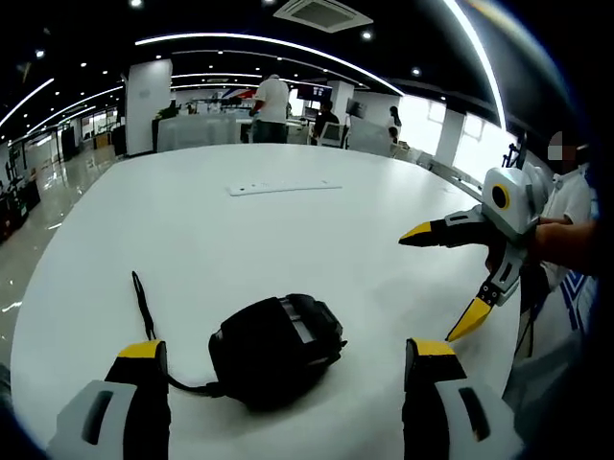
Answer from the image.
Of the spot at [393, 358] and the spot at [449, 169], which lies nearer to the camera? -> the spot at [393, 358]
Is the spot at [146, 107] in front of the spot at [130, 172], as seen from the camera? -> no
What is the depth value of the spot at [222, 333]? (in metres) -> 0.10 meters
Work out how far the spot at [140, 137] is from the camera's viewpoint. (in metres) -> 3.26 meters
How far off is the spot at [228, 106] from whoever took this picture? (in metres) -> 4.42 meters
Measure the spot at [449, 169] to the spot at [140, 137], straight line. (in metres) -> 7.47 meters
